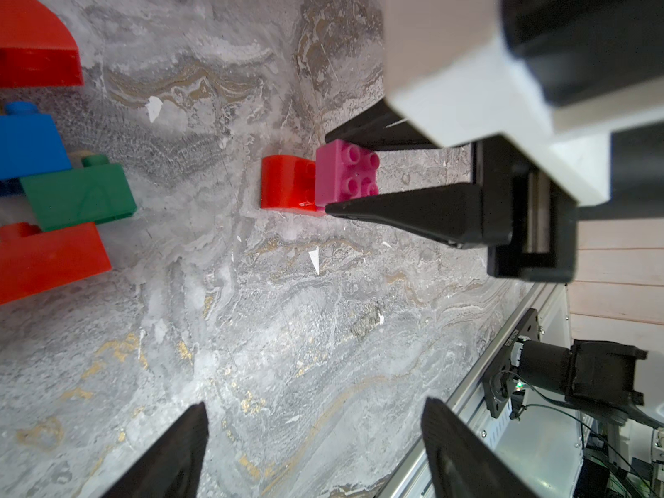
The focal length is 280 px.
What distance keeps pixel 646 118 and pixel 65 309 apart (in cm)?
19.3

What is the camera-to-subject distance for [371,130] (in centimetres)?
14.3

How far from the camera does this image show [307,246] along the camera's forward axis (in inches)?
8.10

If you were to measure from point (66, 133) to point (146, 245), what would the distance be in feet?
0.188

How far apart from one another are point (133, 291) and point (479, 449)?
0.511 ft

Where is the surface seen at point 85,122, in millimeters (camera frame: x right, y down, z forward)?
(-116, -56, 126)

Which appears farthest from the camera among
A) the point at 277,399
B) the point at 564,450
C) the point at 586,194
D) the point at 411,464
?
the point at 564,450

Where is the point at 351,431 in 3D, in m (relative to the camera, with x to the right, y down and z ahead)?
(0.016, 0.145, 0.236)

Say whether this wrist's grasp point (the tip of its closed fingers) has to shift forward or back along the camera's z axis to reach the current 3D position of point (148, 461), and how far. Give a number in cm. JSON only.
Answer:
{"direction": "back", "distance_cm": 3.0}

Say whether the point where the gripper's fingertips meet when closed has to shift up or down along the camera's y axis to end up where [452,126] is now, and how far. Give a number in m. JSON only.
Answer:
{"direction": "up", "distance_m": 0.075}

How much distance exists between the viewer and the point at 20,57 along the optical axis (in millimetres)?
96

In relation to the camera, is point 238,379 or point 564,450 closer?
point 238,379

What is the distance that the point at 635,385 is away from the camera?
0.337 metres

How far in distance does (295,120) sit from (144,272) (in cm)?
13.4

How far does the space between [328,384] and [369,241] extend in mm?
116

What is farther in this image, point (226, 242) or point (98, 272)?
point (226, 242)

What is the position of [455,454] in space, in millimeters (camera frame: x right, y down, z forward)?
(32, 51, 75)

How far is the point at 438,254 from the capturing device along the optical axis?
1.038 ft

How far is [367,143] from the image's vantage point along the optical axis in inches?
6.16

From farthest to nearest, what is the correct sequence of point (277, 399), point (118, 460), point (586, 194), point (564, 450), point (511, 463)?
point (564, 450) → point (511, 463) → point (277, 399) → point (118, 460) → point (586, 194)

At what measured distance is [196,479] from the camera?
0.082m

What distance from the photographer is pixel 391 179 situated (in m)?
0.264

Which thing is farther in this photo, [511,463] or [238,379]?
[511,463]

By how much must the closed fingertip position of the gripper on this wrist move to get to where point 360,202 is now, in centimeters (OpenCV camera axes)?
(2.0, -7.4, 4.7)

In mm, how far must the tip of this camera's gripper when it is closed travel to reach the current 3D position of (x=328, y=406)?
141

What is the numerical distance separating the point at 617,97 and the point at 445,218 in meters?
0.069

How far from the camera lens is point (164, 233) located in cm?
14.6
